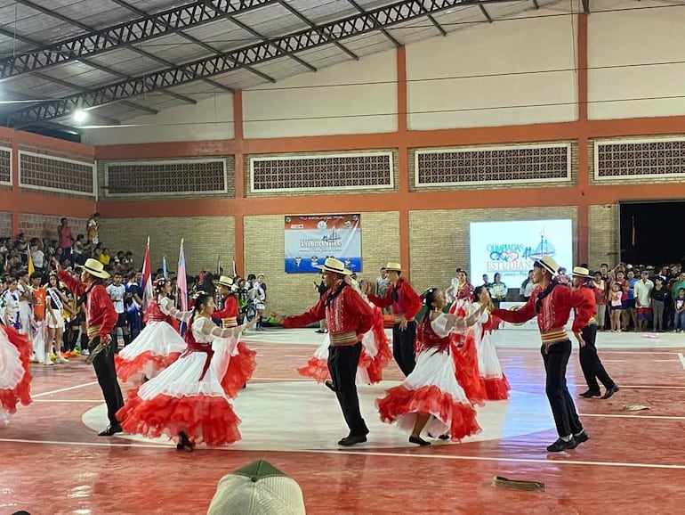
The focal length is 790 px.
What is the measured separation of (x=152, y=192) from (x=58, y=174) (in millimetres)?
3047

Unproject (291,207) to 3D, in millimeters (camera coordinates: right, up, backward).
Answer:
(-1630, 1602, -25328)

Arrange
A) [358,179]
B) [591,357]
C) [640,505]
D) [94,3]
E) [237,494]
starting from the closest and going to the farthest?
[237,494] < [640,505] < [591,357] < [94,3] < [358,179]

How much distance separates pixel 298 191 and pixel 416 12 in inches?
271

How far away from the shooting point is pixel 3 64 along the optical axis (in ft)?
61.1

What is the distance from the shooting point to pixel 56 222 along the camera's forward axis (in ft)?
79.8

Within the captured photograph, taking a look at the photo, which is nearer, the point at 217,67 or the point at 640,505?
the point at 640,505

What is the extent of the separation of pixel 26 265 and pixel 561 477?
16220 mm

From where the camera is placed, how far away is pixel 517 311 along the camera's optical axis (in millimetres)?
7496

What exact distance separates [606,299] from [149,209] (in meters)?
14.6

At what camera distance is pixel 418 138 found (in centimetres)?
2448

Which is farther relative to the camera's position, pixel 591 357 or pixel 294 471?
pixel 591 357

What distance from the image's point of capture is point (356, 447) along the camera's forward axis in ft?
24.1

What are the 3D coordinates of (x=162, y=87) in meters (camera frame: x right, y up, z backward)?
(-5.13, 4.83, -22.64)

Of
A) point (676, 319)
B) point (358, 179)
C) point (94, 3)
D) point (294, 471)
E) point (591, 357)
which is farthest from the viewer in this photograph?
point (358, 179)

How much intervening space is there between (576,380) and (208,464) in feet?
22.1

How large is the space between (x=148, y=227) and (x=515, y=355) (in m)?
14.8

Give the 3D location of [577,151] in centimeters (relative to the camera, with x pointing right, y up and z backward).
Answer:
(694, 314, -2344)

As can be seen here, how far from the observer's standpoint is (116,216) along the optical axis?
86.5 feet

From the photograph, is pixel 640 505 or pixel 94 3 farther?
pixel 94 3

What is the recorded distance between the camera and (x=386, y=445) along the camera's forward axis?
7430 millimetres

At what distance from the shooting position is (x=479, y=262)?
77.3 feet

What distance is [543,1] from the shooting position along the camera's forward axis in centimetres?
2327
